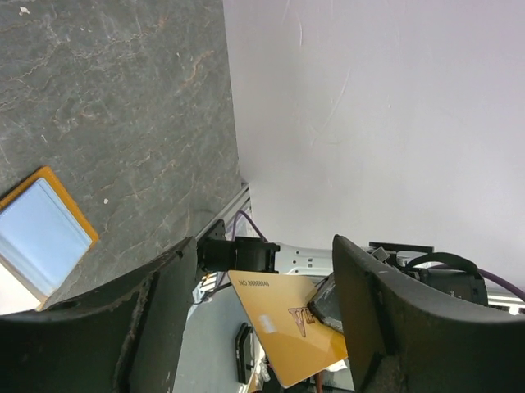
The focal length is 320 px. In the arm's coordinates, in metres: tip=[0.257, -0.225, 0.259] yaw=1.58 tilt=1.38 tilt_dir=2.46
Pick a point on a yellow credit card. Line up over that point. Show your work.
Yellow credit card: pixel (301, 347)
Where the gripper would land: left of the image
Offset right in the image ~ -0.001 m
Offset up in the image ~ -0.047 m
Image right, in the arm's axes = (cos(yaw), sin(yaw)) = (cos(1.58), sin(1.58)) = (-0.009, 1.000)
Image up, in the arm's axes = (-sin(yaw), cos(yaw)) = (-1.000, -0.009)
Move = offset right * image right + offset up * image up = -0.001 * (-0.009, 1.000) + (-0.047) * (-1.000, -0.009) = (0.047, -0.001) m
Goal = tip + move = (0.257, -0.225) + (0.047, -0.001) = (0.304, -0.226) m
Length of the move = sqrt(0.047**2 + (-0.001)**2) = 0.047 m
Lined up before moving (within 0.02 m)? 0.047 >= 0.02, so no
